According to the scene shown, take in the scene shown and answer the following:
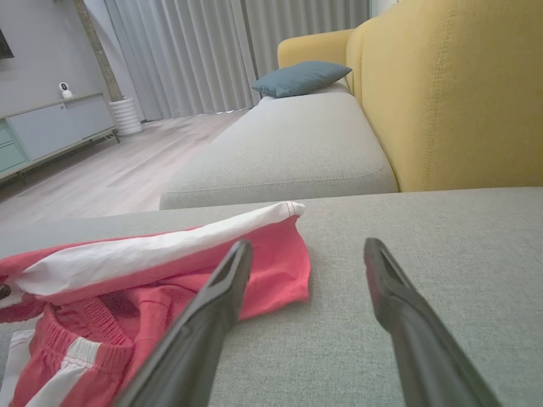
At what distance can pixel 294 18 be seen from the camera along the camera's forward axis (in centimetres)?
326.1

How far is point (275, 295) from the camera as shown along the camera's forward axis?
22.9 centimetres

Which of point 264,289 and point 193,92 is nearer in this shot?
point 264,289

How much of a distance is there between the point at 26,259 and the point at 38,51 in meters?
3.408

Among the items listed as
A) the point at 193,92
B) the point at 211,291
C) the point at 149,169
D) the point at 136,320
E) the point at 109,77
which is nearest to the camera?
the point at 211,291

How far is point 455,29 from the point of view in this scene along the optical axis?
0.391 metres

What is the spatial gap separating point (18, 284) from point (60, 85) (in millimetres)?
3343

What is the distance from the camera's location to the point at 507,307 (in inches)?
7.41

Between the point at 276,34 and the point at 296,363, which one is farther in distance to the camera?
the point at 276,34

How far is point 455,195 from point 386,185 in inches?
8.49

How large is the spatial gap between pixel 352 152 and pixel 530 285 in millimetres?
480

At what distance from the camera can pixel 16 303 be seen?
236mm

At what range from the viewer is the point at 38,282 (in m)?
0.220

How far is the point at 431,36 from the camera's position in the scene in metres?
0.426

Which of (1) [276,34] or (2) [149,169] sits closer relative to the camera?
(2) [149,169]

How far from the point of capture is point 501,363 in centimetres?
15.5

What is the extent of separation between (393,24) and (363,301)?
0.694m

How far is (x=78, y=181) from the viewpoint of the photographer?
6.846 ft

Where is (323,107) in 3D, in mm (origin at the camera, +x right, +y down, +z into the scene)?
(212, -387, 1137)

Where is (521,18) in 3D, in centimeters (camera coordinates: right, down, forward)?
(34.4, -25.9, 35.1)

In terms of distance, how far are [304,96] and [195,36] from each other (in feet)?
8.839

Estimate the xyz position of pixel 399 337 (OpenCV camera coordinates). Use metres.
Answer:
(0.035, 0.036, 0.069)

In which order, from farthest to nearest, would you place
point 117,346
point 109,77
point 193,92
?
point 193,92 → point 109,77 → point 117,346
